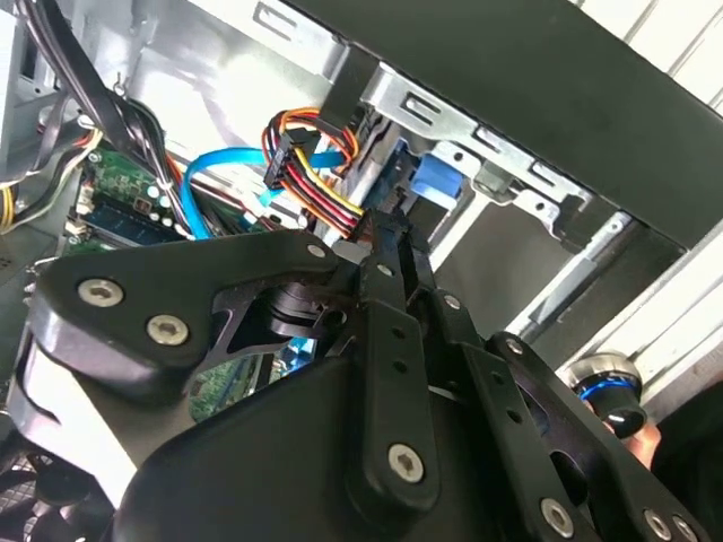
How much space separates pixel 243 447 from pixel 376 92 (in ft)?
0.34

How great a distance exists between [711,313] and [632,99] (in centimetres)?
35.2

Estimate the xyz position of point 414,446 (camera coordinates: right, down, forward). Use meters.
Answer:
(0.008, 0.026, 0.066)

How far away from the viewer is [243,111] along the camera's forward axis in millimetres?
297

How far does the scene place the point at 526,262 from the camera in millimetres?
214

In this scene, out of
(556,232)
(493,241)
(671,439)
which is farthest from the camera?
(671,439)

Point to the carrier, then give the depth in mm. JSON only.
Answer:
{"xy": [435, 181], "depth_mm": 153}

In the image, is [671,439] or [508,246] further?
[671,439]

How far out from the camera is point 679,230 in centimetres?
14.6

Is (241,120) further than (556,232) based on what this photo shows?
Yes

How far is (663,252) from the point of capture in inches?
5.92

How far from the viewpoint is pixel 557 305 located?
0.552ft

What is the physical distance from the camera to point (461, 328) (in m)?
0.12

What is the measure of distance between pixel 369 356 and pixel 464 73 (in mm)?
85

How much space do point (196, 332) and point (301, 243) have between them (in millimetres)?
44

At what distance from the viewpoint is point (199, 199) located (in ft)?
0.86

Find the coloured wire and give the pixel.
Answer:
(316, 188)

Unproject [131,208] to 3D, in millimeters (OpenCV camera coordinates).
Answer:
(-160, -43, 314)

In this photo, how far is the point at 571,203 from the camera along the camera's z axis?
152mm
